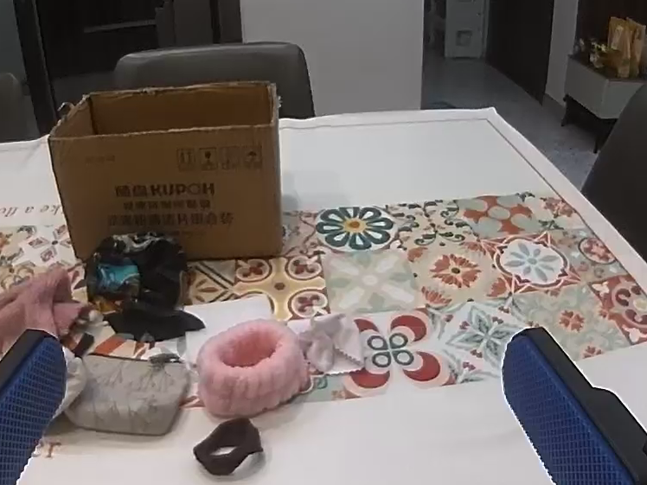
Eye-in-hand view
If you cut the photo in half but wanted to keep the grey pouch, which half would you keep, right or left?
left
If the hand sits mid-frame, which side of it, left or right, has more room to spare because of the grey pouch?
right
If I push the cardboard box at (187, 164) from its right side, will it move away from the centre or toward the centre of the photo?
away from the centre
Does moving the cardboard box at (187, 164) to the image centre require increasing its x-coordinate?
yes
